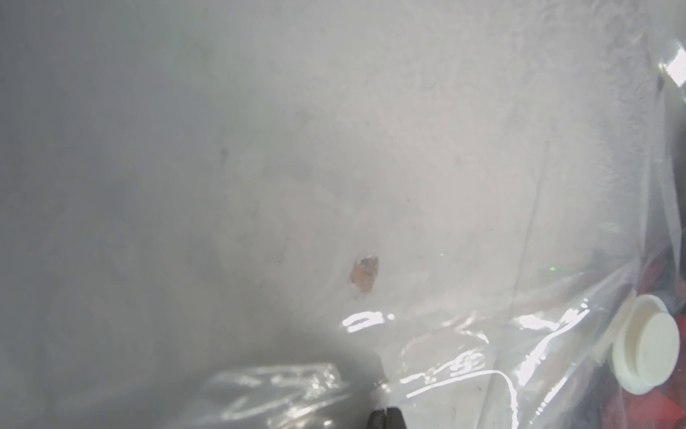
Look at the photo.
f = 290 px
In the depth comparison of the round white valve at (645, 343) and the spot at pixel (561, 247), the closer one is the spot at pixel (561, 247).
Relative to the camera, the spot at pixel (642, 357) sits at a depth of 15.7 cm.
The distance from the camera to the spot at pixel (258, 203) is 7.1 cm.
